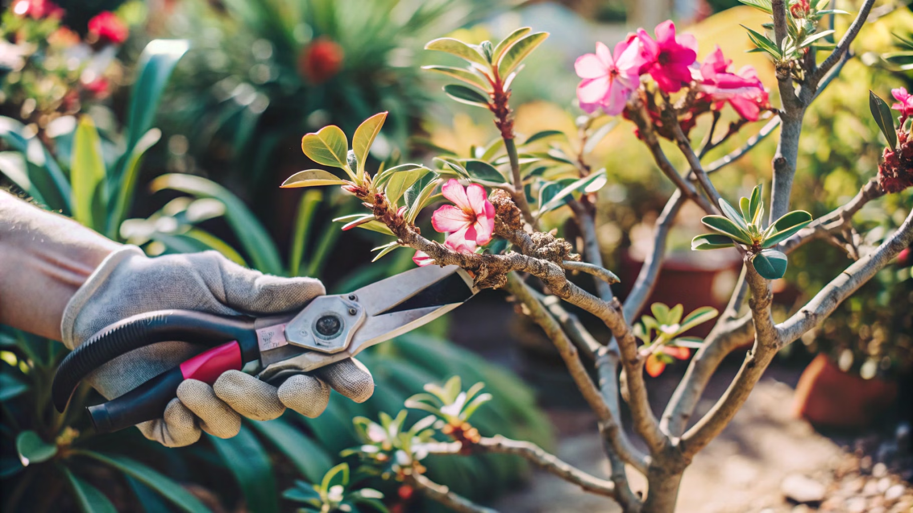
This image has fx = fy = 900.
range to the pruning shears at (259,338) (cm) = 46
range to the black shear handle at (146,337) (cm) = 45
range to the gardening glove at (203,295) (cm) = 49
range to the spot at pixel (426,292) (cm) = 47
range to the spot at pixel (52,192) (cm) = 73
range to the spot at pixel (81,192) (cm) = 72
